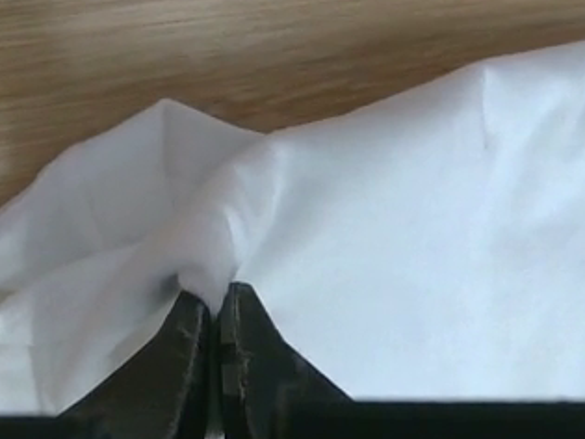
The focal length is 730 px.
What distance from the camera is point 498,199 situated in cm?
23.8

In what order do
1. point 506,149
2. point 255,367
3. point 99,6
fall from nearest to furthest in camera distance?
point 255,367
point 99,6
point 506,149

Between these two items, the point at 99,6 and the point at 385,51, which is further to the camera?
the point at 385,51

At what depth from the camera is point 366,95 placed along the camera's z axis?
227mm

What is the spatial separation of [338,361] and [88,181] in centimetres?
9.5

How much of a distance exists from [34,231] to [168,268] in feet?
0.176

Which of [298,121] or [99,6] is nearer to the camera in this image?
[99,6]

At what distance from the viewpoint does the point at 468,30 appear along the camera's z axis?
23.7 cm

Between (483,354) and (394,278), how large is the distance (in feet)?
0.188

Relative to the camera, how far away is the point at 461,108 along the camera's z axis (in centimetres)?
21.3

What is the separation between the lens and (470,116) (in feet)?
0.706

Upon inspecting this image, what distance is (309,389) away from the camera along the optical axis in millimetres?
87

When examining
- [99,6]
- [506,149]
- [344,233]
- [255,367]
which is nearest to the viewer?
[255,367]

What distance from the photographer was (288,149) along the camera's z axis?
0.187 meters

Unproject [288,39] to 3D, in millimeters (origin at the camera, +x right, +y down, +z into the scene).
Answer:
(-1, -51, 206)

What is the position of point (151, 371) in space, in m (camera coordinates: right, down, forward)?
(-0.018, 0.019, 0.092)

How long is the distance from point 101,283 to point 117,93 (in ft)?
0.163

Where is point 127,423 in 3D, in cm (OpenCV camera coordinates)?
(-1.7, 2.1, 7.4)

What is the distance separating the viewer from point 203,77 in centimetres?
19.8

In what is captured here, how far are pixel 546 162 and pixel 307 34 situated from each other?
0.296ft

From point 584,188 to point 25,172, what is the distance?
18.0 cm

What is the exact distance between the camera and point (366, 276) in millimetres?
221
